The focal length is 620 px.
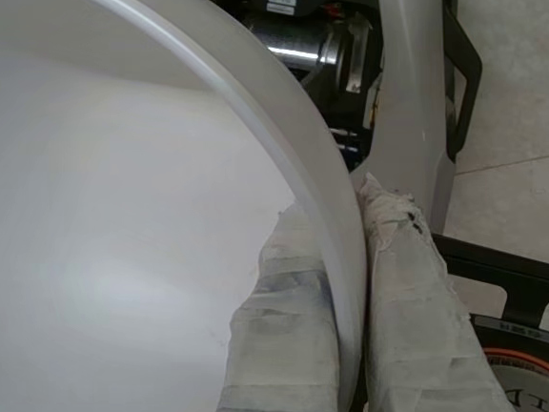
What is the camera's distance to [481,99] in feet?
3.641

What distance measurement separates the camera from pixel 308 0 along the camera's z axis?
90.3 cm

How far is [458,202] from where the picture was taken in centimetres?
121.0

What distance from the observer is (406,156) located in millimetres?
933

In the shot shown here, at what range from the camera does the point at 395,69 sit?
0.890 metres

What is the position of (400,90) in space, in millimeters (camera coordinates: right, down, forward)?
(184, -167, 897)

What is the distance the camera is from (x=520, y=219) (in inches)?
46.80

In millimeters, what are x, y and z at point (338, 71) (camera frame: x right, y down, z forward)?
(98, -204, 949)

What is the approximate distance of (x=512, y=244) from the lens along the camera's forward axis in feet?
3.937

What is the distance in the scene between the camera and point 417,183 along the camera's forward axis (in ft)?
3.078

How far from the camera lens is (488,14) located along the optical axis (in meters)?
1.042

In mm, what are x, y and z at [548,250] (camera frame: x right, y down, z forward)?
(541, 88, 1188)
